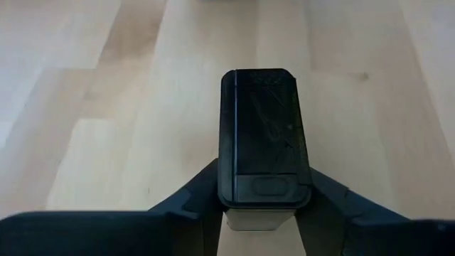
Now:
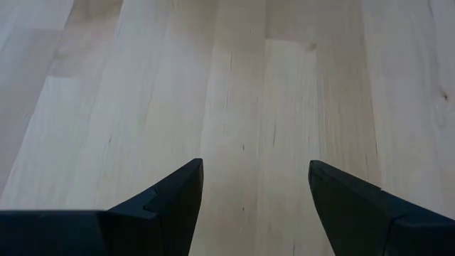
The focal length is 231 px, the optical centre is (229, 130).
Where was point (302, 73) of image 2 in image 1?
[358, 106]
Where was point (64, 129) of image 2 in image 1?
[96, 178]
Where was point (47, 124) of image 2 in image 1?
[77, 172]
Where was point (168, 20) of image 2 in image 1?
[206, 55]
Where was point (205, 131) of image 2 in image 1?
hidden
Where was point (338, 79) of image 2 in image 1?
[399, 111]
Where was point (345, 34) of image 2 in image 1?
[397, 63]
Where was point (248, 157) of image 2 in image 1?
hidden
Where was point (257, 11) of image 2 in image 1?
[299, 43]
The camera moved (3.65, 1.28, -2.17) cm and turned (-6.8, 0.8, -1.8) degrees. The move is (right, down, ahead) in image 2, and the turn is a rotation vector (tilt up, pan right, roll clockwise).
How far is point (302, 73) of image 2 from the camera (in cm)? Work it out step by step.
Same point in image 1: (358, 106)
Lens distortion: small
With the camera's turn undone = (358, 106) rotated by (6.8, -0.8, 1.8) degrees = (357, 82)
Parallax in x = 357 - 302 = 55 px
Pixels from centre = 357 - 229 = 128 px
Depth = (focal length * move right - pixels from centre * move ahead) / parallax = (231 * 3.65 - 128 * (-2.17)) / 55 = (843.15 - (-277.76)) / 55 = 1120.91 / 55 = 20.4 cm
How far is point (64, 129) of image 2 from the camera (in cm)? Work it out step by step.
Same point in image 1: (96, 178)
Lens distortion: small
With the camera's turn undone = (96, 178) rotated by (6.8, -0.8, 1.8) degrees = (93, 146)
Parallax in x = 93 - 64 = 29 px
Pixels from centre = 93 - 229 = -136 px
Depth = (focal length * move right - pixels from centre * move ahead) / parallax = (231 * 3.65 - (-136) * (-2.17)) / 29 = (843.15 - 295.12) / 29 = 548.03 / 29 = 18.9 cm
